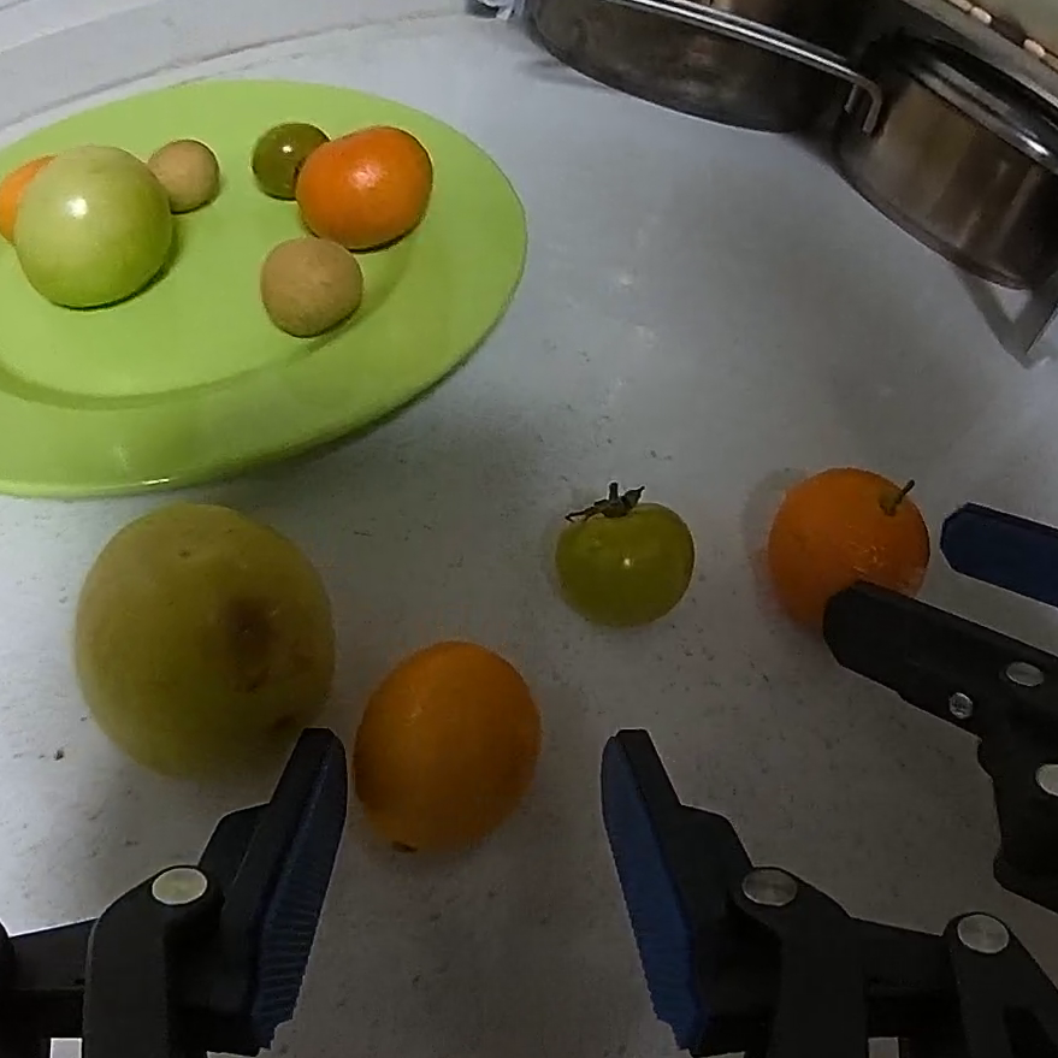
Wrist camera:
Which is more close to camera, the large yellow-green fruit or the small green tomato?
large yellow-green fruit
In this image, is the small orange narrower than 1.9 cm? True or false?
false
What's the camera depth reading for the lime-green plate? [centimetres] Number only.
15.5
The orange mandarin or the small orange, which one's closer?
small orange
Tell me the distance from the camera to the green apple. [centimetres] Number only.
17.1
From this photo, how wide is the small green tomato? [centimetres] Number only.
3.0
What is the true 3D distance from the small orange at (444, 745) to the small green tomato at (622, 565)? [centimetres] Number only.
5.4
